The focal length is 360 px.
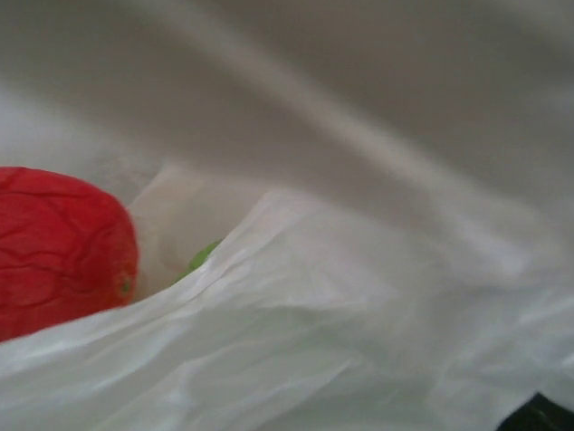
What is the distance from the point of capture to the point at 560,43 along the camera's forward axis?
34.6cm

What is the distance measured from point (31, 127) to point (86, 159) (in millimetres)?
27

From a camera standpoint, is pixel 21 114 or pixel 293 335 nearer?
pixel 21 114

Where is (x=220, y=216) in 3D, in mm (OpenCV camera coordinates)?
(-39, 1, 209)

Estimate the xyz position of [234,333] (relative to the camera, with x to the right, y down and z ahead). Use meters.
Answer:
(-0.027, 0.062, 0.187)

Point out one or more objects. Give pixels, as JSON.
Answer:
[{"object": "red fruit", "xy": [61, 251]}]

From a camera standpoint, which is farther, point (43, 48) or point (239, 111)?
point (239, 111)

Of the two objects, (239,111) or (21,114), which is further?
(239,111)

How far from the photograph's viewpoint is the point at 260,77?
0.272 meters

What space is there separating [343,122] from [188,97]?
143mm

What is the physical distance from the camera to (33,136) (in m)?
0.164

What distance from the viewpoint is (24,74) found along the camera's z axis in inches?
6.73

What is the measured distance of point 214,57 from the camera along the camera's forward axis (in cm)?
25.0

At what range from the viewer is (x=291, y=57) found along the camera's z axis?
0.987ft

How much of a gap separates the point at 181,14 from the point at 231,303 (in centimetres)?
20.0

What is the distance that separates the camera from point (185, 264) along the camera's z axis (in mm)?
185

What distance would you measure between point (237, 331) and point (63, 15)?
0.197 metres

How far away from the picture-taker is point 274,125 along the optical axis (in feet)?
0.863
